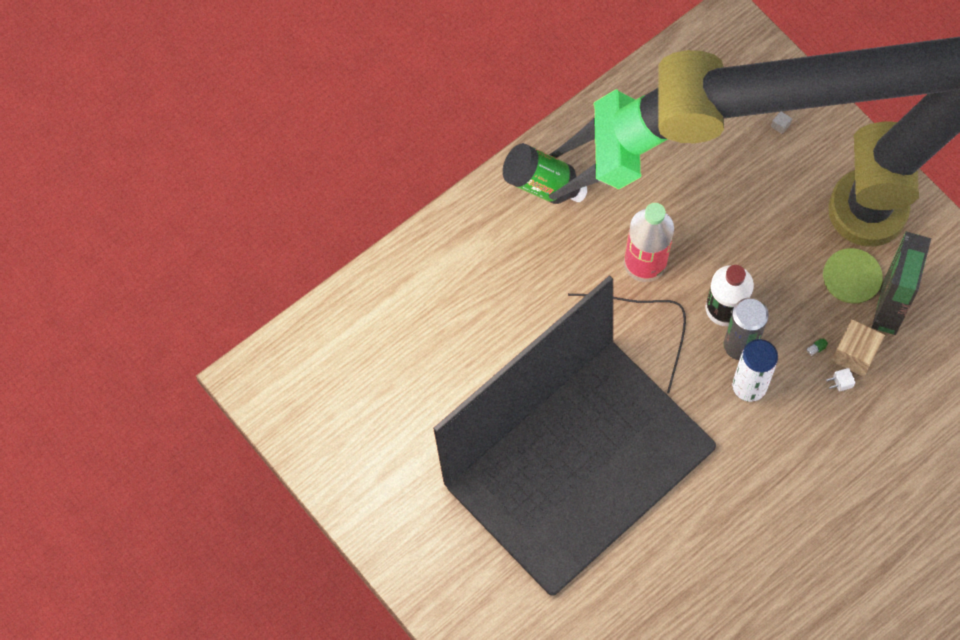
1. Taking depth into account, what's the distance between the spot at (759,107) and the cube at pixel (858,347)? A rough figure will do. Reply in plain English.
0.4 m or so.
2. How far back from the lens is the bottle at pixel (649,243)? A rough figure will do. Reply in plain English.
3.3 m, roughly.
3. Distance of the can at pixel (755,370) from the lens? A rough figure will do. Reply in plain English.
Around 3.2 m.
